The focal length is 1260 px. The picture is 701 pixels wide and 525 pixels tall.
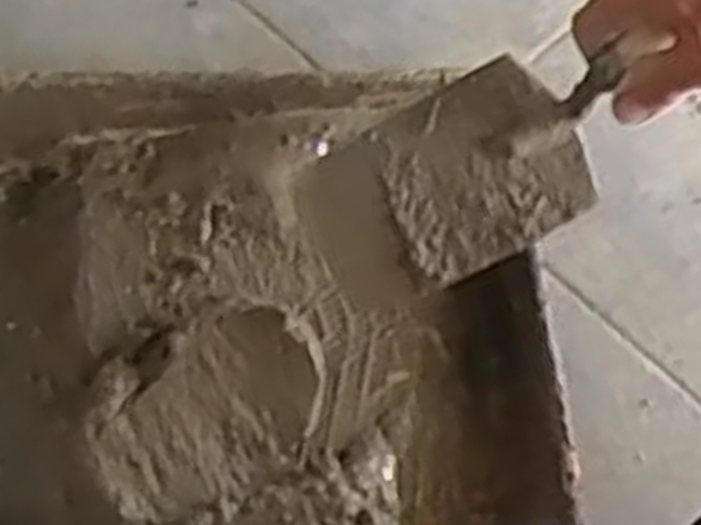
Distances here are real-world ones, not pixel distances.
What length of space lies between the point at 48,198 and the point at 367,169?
0.630 feet

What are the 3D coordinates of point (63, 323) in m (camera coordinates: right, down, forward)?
(-0.150, 0.032, 0.663)

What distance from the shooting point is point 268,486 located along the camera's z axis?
60.8cm

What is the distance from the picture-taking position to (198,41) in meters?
0.760

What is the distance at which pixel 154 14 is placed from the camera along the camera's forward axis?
2.533 feet

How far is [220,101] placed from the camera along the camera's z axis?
687 millimetres

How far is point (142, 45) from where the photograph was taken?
0.758 m

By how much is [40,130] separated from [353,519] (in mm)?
275

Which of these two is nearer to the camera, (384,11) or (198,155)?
(198,155)

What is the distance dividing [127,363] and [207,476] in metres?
0.071

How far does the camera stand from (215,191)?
687mm

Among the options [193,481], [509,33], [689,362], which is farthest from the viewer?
[509,33]

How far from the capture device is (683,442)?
660 millimetres

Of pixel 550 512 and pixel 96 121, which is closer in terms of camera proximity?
pixel 550 512

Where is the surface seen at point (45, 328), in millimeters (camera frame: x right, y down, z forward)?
(-161, 35, 669)

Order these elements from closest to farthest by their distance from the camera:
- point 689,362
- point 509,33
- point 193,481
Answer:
point 193,481, point 689,362, point 509,33

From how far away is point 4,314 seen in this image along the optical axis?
67.9 centimetres

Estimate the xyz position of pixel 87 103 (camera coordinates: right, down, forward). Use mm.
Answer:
(-142, -86, 678)

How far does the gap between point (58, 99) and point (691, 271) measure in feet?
1.174

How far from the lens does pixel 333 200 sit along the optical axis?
0.621 m

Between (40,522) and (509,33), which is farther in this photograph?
(509,33)

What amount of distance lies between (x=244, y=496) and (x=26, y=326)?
0.159 meters

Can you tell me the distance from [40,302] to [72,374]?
0.053 meters
